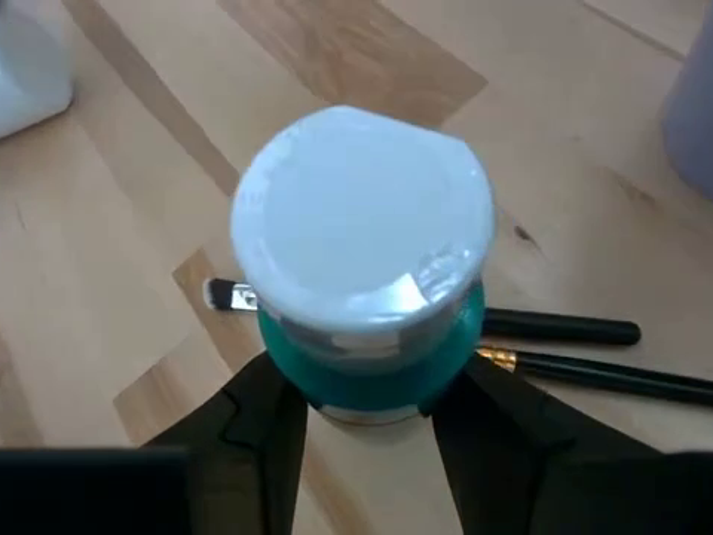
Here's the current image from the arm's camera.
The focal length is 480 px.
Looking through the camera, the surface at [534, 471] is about 6.2 cm away.
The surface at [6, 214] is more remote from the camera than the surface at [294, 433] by 13.1 cm.
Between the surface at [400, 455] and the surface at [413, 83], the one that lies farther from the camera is the surface at [413, 83].
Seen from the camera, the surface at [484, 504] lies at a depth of 7.6 cm.
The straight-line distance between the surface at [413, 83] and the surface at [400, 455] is 13.0 cm.
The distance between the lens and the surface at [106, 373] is 17.0 cm.
